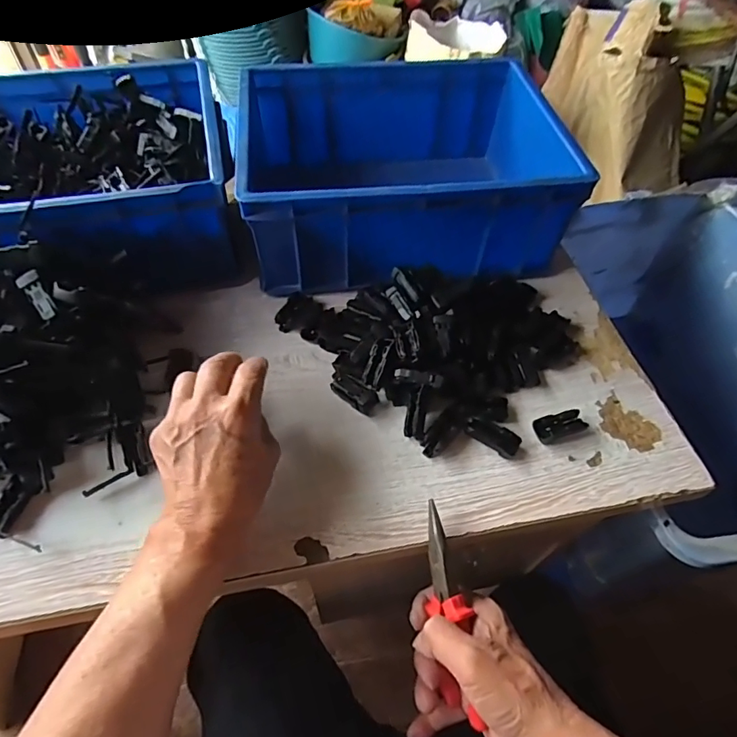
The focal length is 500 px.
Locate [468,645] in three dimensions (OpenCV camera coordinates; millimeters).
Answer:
(66, 182, 327)

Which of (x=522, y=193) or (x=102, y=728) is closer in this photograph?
(x=102, y=728)

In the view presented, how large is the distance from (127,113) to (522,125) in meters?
0.454

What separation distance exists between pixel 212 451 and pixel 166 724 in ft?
0.530

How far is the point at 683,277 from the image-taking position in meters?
0.816

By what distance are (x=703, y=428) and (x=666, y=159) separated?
0.937 metres

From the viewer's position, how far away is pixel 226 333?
49.5 cm

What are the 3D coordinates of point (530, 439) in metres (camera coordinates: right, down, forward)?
(0.144, 0.063, 0.441)

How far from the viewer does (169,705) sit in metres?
0.296

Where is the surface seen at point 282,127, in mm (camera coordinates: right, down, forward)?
(-107, -302, 620)

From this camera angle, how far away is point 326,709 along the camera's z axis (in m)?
0.484

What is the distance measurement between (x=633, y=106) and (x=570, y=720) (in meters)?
1.354

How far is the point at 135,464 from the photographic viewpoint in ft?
1.347

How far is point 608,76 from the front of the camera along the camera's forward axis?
1195mm

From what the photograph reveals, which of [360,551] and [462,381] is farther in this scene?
[462,381]

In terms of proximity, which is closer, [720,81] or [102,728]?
[102,728]

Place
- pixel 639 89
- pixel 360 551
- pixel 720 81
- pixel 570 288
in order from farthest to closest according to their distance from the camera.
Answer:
pixel 720 81 → pixel 639 89 → pixel 570 288 → pixel 360 551

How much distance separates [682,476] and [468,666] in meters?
0.249

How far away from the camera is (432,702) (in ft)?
1.209

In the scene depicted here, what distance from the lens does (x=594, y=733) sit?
300 mm

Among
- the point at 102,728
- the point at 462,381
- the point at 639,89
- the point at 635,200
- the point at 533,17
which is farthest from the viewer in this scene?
the point at 533,17

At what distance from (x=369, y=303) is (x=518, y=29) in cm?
203.9

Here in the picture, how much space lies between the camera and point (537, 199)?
47.6 cm
